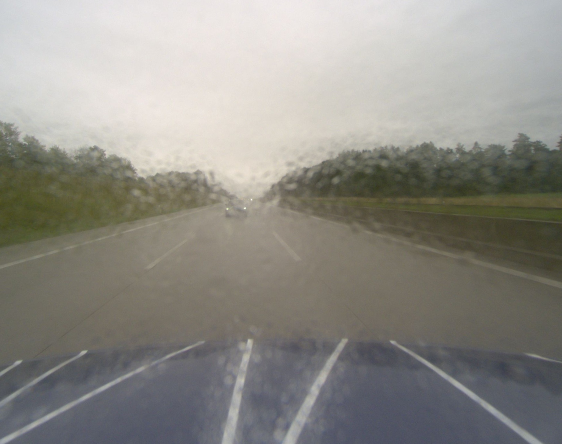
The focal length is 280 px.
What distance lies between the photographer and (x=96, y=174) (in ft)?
129

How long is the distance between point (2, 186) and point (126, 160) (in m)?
37.8

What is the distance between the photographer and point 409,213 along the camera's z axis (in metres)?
11.2

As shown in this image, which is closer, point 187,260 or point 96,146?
point 187,260

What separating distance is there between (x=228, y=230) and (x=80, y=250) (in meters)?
6.59

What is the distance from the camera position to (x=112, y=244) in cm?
1038

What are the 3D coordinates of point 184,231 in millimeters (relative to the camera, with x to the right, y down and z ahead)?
(-5190, 472, 14184)

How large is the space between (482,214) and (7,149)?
36.8m

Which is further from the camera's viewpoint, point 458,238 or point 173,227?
point 173,227

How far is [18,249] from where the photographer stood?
1007 centimetres

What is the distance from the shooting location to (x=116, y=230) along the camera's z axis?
49.1ft

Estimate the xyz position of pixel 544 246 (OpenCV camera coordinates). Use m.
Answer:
(4.91, 0.42, 5.92)

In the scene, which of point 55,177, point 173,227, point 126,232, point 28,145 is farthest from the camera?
point 28,145

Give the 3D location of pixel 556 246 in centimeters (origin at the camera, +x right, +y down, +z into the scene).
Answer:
(499, 42, 578)

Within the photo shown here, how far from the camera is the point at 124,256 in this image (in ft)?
26.4

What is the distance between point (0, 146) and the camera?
23.3m

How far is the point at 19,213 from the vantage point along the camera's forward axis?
15.7m

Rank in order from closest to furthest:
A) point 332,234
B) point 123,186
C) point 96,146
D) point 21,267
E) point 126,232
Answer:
point 21,267
point 332,234
point 126,232
point 96,146
point 123,186

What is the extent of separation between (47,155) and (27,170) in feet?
29.8

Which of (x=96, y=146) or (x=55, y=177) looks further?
(x=96, y=146)

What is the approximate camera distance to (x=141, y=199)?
35729mm

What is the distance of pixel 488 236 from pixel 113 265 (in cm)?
932

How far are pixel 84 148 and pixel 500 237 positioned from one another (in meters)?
50.1
